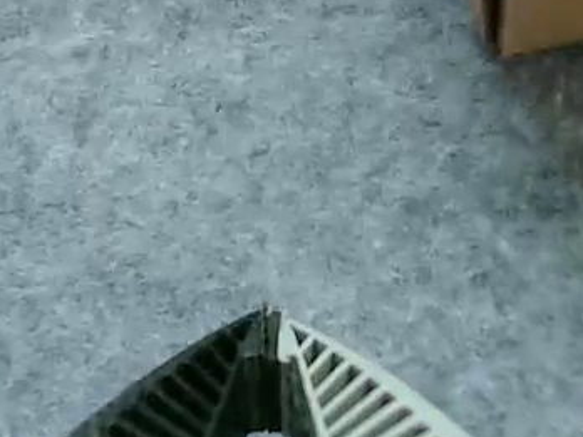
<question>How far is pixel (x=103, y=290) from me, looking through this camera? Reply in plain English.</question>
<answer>Pixel (x=103, y=290) lies at roughly 148 millimeters from the camera.</answer>
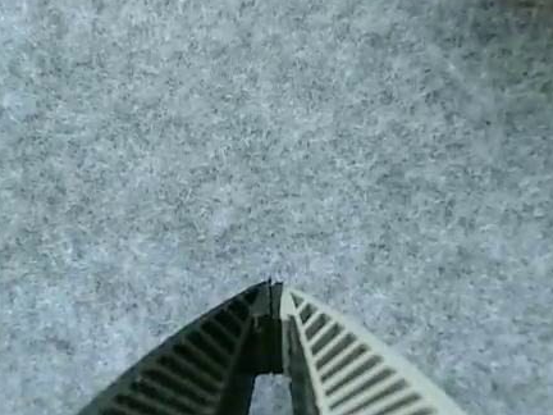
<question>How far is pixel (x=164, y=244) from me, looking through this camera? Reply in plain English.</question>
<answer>Pixel (x=164, y=244) lies at roughly 137 millimeters from the camera.</answer>
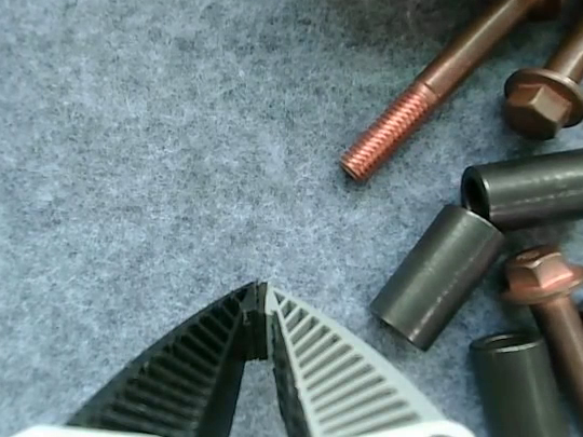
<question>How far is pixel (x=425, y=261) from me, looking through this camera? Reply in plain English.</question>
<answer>Pixel (x=425, y=261) lies at roughly 113 millimeters from the camera.</answer>
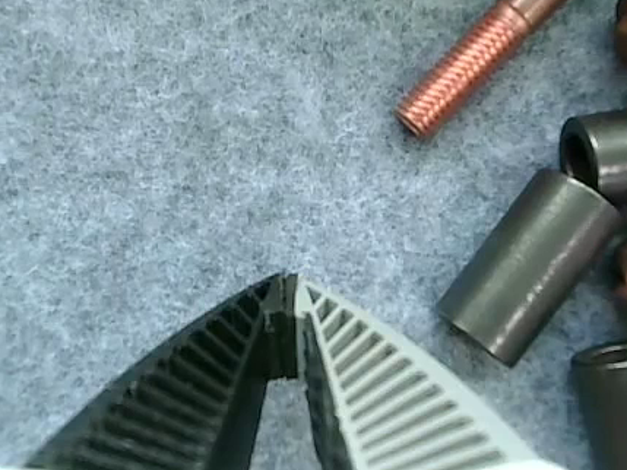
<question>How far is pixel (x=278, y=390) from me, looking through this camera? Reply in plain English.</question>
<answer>Pixel (x=278, y=390) lies at roughly 124 millimeters from the camera.</answer>
